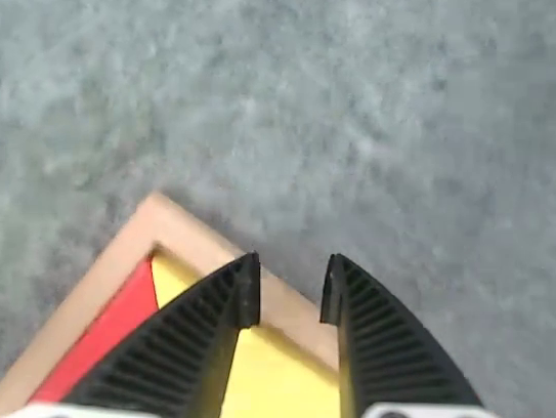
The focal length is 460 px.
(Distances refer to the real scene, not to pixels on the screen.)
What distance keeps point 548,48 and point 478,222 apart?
5.6 cm

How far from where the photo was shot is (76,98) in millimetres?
133

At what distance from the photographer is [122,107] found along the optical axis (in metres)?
0.134

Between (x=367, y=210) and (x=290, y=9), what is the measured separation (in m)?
0.064

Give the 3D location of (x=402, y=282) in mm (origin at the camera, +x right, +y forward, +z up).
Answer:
(41, 154, -24)

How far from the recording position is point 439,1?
0.133m

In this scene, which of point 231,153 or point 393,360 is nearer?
point 393,360

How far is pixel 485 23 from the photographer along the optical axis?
135 millimetres

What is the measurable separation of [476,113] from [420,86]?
0.065ft

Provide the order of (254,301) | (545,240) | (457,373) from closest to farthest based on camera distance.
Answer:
(457,373) → (254,301) → (545,240)

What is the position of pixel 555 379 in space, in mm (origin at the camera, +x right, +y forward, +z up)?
(99, 168, -61)

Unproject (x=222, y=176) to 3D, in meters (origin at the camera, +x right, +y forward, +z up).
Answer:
(-0.017, 0.141, 0.010)

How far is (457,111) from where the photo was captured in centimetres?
14.1

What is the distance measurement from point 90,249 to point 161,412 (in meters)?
0.078

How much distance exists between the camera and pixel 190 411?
8.2cm

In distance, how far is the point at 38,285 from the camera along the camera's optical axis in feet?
0.478

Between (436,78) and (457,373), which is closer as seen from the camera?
(457,373)

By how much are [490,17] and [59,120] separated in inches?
5.07

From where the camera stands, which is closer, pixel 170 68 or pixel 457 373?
pixel 457 373

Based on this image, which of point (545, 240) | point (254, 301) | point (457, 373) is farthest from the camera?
point (545, 240)

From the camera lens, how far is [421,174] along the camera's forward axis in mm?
145

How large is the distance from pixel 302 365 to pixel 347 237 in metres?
0.043

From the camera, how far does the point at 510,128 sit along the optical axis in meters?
0.143
